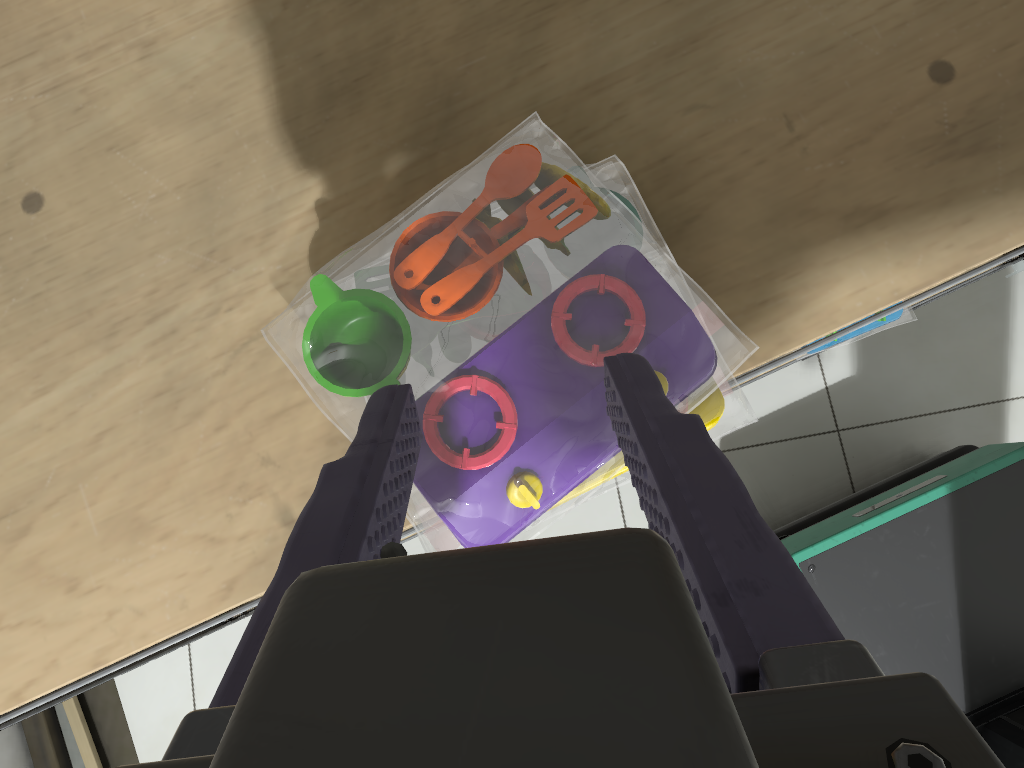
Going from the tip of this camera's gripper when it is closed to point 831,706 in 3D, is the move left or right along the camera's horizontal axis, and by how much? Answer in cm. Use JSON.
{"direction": "right", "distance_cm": 2.9}

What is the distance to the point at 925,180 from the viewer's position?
23.7cm

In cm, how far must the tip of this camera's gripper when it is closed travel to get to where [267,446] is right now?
11.6

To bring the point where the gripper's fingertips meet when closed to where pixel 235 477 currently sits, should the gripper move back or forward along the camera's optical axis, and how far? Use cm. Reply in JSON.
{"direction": "forward", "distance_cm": 6.6}

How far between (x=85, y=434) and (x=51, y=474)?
0.064 feet

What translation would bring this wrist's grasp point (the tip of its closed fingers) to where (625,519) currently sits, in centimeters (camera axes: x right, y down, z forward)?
(20.0, 23.5, 92.7)

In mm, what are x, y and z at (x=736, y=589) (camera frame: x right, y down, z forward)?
(30, 28, 84)

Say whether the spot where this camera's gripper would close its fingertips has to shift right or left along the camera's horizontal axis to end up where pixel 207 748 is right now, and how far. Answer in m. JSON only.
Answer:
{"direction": "left", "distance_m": 0.034}

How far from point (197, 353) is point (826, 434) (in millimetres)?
1096

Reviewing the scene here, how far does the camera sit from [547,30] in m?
0.26

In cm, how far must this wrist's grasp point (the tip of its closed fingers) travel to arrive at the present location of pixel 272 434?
11.5

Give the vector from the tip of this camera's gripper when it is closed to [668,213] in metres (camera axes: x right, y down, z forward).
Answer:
(0.061, -0.070, 0.072)

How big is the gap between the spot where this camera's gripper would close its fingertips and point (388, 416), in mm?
36

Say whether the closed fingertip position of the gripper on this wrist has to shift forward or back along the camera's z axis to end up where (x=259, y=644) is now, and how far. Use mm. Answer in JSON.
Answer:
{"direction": "back", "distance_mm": 82}

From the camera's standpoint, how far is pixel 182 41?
26.5 centimetres

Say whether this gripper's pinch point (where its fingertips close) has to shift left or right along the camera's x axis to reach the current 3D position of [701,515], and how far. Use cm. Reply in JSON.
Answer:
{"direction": "right", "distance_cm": 3.0}

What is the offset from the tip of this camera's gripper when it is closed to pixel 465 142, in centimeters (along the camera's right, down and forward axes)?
(-1.8, -10.1, 8.2)

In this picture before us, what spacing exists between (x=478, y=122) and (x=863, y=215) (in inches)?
6.05

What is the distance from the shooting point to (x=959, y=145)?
23.8 cm

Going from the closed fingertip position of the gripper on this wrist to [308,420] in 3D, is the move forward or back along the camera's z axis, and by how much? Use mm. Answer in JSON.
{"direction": "forward", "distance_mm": 68}
